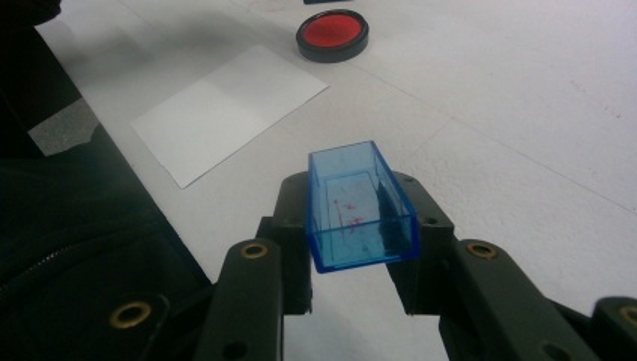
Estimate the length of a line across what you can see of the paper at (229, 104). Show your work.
True span ≈ 14.3 cm
Endpoints: (157, 155), (288, 63)
Span in pixels = sqrt((288 - 157)^2 + (155 - 63)^2) = 160 px
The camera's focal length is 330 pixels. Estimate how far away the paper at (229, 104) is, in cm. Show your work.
Depth = focal length * true span / span in pixels = 330 * 14.3 / 160 = 29.5 cm
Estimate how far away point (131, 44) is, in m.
0.368
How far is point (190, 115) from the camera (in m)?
0.284
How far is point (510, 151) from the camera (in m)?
0.219
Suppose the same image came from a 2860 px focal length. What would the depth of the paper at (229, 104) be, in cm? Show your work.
Depth = focal length * true span / span in pixels = 2860 * 14.3 / 160 = 255.6 cm
